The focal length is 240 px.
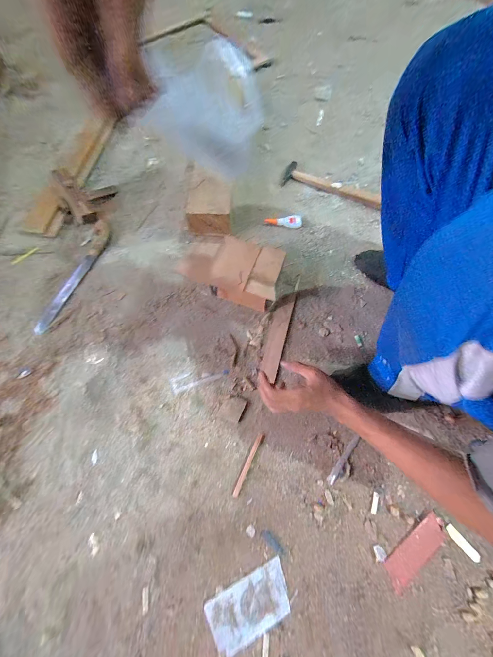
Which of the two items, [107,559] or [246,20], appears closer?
[107,559]

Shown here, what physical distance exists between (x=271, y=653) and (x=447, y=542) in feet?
1.136

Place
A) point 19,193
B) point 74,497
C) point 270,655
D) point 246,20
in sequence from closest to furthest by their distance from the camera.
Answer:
point 270,655 < point 74,497 < point 19,193 < point 246,20

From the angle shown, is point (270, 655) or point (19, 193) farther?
point (19, 193)

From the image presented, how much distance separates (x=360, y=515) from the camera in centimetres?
44.4

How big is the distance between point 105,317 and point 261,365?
1.306ft

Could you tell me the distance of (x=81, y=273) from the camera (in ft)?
2.098

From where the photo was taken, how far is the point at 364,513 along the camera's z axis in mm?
445

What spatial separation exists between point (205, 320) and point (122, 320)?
200mm

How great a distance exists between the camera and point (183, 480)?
47.6 cm

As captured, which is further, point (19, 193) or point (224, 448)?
point (19, 193)

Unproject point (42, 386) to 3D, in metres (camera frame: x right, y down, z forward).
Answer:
(-0.449, 0.127, 0.533)

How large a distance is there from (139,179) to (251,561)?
3.292 feet

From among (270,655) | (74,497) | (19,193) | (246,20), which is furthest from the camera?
(246,20)

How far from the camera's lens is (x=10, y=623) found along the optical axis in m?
0.405

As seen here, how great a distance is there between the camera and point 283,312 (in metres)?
0.592

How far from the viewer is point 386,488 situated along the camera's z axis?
0.456 metres

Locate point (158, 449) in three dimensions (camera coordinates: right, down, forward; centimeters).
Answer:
(-18.1, 24.9, 49.5)

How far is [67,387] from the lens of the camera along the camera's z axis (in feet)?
1.754

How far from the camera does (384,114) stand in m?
0.847

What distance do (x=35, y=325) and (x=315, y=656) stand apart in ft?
2.794

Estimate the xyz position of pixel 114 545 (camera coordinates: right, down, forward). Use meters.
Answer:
(-0.240, 0.393, 0.439)

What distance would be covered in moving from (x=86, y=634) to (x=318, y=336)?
671mm
